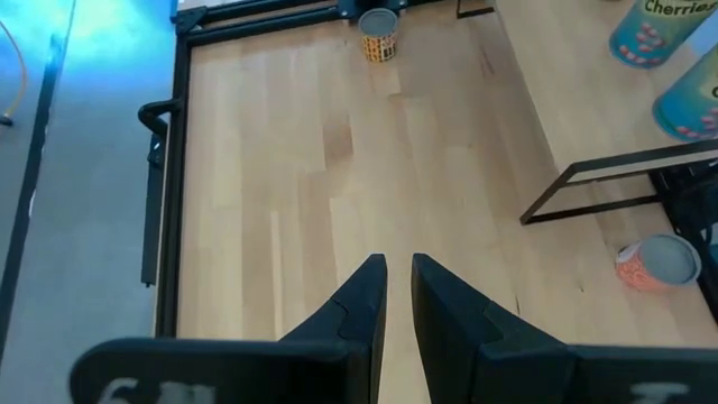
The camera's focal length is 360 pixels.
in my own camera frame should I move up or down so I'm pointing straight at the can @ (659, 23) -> Up
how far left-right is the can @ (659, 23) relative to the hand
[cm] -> Right 29.2cm
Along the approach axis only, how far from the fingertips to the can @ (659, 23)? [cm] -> 31.4cm
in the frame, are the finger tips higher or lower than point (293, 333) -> Higher
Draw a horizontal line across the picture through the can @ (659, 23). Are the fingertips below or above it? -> Below
